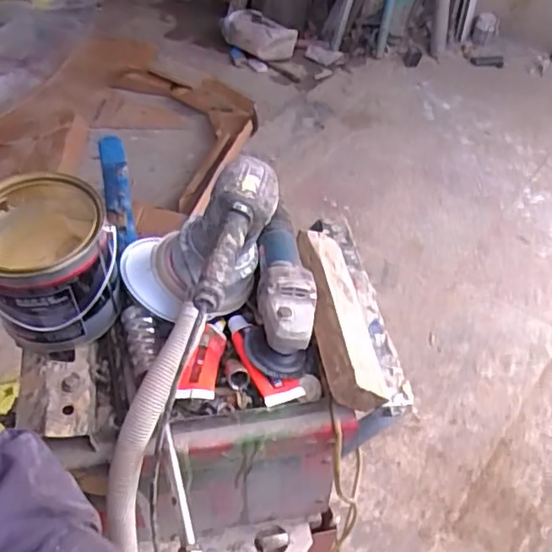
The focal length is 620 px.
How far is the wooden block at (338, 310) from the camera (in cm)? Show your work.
Endpoints: (307, 230), (367, 413)
Actual span ≈ 25.1 cm
Span in pixels = sqrt((367 - 307)^2 + (413 - 230)^2) = 193 px
Distance = focal length * actual span / span in pixels = 620 * 25.1 / 193 = 80.6 cm
